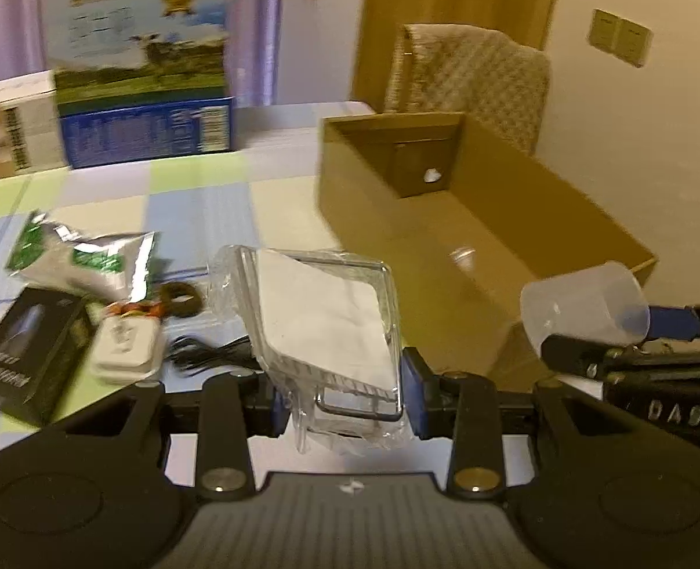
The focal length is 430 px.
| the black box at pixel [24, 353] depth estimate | 28cm |
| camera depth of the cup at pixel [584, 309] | 20cm |
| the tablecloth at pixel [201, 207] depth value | 53cm |
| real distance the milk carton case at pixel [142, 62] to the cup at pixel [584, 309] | 60cm |
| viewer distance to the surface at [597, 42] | 74cm |
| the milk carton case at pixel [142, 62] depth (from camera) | 50cm |
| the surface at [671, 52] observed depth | 58cm |
